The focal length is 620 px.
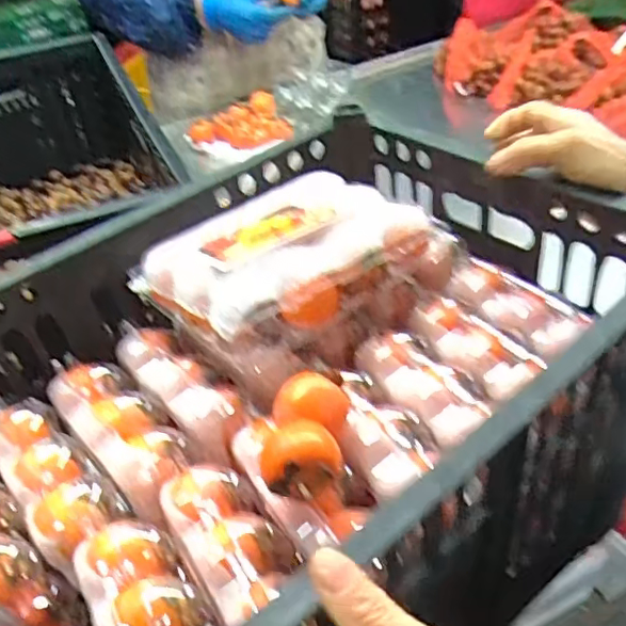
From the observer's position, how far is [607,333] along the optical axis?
30.7 cm

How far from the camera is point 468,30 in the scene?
1.345 metres

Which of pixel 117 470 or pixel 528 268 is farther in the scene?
pixel 528 268

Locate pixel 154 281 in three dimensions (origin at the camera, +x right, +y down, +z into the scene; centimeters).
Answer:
(-11.1, -1.9, 44.7)

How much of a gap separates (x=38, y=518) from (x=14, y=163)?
2.867 feet

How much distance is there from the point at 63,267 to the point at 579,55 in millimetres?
1204

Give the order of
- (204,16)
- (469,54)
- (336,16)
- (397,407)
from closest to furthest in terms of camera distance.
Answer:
(397,407) < (204,16) < (469,54) < (336,16)

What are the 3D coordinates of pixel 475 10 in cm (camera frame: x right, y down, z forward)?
(34.5, -62.4, 145.0)

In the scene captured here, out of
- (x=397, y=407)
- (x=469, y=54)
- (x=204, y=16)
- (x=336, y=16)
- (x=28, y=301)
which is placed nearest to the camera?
(x=397, y=407)

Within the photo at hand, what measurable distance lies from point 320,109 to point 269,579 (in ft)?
3.403

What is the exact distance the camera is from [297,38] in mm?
1270

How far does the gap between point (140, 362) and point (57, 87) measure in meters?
0.760

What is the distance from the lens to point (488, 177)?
1.491ft

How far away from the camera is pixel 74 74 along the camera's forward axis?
1068 millimetres

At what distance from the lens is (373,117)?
1.648 metres

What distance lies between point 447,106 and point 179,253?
1154mm

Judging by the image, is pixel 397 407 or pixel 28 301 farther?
pixel 28 301

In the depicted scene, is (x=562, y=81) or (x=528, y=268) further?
(x=562, y=81)

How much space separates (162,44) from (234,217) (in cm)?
82.8

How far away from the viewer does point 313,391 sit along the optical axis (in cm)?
35.8

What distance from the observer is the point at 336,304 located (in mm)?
418

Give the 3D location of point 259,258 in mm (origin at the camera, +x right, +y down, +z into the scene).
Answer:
(-34, -32, 412)

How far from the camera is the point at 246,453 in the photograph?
381 millimetres
